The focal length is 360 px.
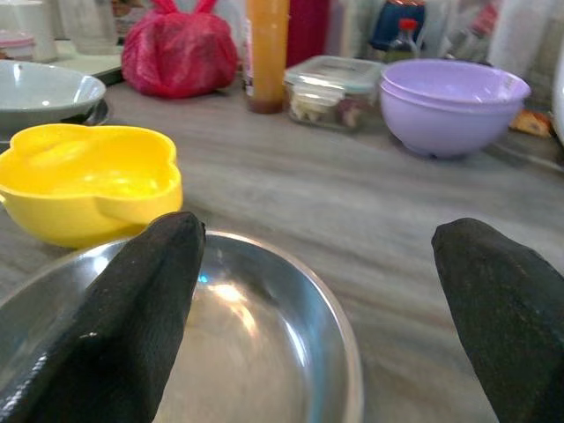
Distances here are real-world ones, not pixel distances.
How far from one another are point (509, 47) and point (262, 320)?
0.521 meters

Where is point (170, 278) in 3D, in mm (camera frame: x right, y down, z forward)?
(-23, 15, 75)

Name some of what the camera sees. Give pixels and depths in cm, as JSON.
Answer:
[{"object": "plate", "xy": [265, 353], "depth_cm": 17.3}, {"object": "yellow bowl", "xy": [84, 181], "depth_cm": 26.8}]

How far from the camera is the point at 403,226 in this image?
0.911 ft

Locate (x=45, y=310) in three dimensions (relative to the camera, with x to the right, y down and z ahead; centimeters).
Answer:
(-11.3, 5.0, 17.1)

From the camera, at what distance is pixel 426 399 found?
161 mm

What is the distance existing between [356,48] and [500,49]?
223 millimetres

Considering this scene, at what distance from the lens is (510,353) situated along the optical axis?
0.220 feet

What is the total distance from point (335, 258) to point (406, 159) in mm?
190

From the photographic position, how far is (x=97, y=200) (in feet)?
0.627

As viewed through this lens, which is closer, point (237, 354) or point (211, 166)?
point (237, 354)

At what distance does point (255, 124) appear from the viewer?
1.482 feet

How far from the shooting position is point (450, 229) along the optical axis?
9.4cm

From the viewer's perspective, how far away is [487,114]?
0.326 m

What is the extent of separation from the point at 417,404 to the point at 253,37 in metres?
0.419

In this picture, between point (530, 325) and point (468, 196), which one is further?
point (468, 196)

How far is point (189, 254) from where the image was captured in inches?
3.51
